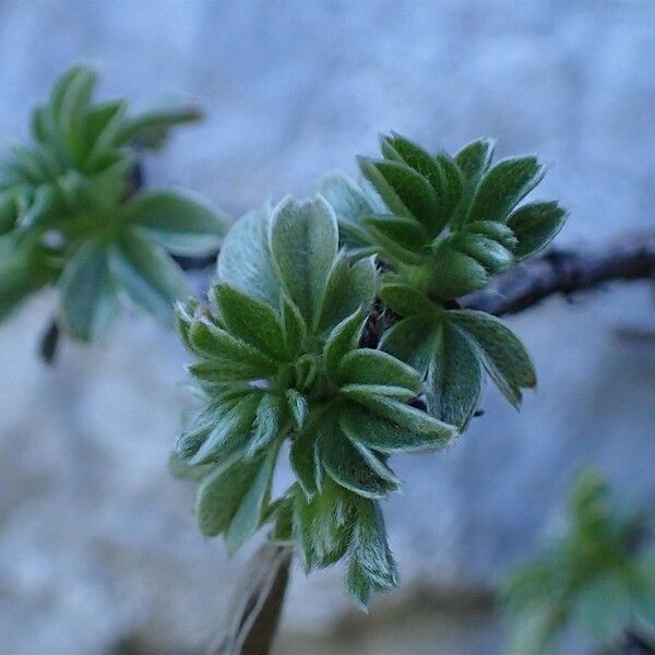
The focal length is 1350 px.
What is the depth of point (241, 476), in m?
0.09
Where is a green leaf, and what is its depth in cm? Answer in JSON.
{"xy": [305, 251], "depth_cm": 8.7}
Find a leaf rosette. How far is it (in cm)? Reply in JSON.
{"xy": [298, 396], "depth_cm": 8.0}
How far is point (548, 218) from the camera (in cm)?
8.3
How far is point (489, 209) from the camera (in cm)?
8.5
